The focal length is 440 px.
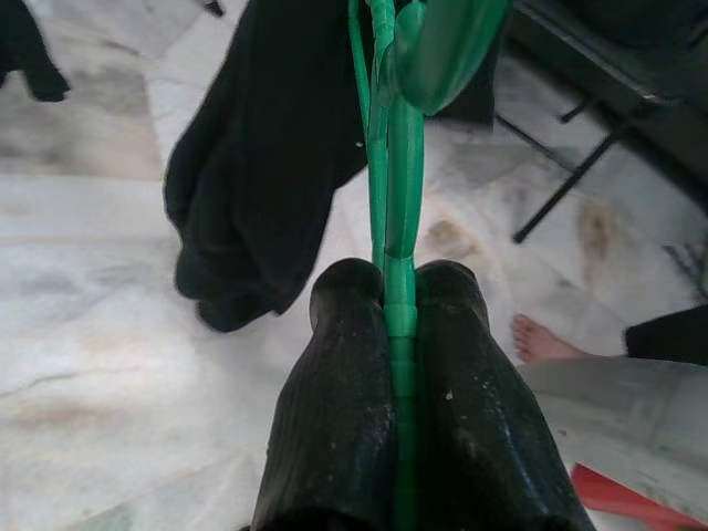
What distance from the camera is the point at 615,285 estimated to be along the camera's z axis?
994 mm

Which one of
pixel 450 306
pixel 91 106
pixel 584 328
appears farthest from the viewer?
pixel 584 328

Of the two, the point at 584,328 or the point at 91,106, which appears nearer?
the point at 91,106

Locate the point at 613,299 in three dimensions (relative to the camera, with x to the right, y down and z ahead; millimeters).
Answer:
(579, 69, 980)

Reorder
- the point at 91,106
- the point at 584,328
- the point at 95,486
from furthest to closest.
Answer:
the point at 584,328 > the point at 91,106 > the point at 95,486

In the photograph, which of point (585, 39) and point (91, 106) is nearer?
point (585, 39)

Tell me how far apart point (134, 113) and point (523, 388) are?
90.0cm

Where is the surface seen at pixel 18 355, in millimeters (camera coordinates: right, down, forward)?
(-469, 122, 614)

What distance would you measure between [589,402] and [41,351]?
27.07 inches

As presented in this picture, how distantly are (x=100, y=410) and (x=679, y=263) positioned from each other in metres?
1.268

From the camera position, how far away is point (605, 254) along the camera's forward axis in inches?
40.06

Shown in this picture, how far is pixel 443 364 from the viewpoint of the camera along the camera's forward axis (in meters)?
0.065

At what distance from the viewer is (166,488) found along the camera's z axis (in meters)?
0.630

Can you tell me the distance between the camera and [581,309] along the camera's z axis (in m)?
0.944

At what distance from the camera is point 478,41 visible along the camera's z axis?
2.49 inches

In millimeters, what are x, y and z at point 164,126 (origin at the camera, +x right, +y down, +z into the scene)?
(-347, -259, 807)

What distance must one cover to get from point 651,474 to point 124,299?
2.237 ft

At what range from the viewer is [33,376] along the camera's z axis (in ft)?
2.010

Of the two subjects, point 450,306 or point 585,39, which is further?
point 585,39

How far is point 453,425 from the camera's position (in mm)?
58

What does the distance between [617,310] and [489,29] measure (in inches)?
42.51

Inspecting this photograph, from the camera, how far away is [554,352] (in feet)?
2.866

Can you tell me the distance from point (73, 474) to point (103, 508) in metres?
0.062
